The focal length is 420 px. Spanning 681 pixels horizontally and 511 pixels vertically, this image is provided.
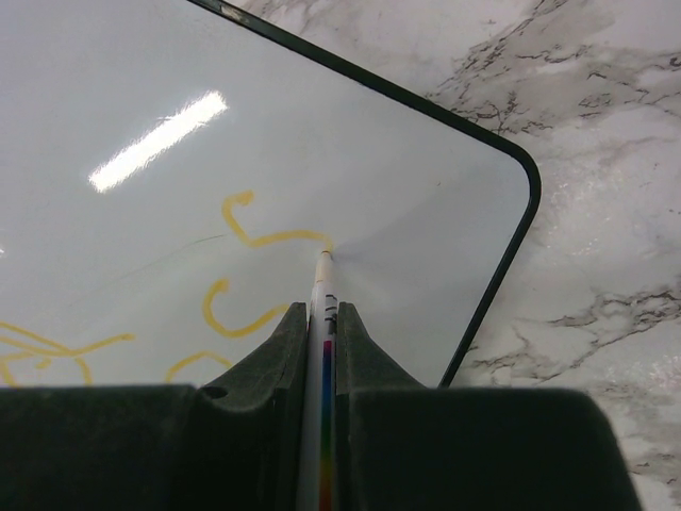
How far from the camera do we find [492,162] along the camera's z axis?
0.19 meters

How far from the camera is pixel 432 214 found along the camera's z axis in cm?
19.1

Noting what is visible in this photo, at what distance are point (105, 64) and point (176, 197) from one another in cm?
5.4

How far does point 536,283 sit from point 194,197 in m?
0.17

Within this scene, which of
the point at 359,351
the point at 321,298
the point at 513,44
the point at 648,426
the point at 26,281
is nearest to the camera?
the point at 359,351

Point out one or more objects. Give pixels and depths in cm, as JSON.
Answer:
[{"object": "whiteboard", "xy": [266, 96], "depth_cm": 16.7}, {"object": "marker", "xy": [321, 351], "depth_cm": 12.0}]

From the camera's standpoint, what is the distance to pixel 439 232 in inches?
7.66

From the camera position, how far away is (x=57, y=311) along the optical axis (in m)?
0.18

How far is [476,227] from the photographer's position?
19.7cm

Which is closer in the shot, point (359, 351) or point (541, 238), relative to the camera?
point (359, 351)

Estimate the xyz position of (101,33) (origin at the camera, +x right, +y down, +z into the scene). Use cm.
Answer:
(-8.9, -8.3, 15.2)

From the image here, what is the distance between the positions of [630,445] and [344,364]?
0.19m

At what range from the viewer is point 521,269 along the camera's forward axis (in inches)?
8.79

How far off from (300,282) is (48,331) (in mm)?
111

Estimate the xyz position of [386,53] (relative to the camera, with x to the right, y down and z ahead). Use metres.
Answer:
(0.027, -0.125, 0.254)

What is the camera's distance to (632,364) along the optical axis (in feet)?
0.66

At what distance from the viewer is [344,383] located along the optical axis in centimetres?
8.1

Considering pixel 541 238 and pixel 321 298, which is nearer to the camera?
pixel 321 298
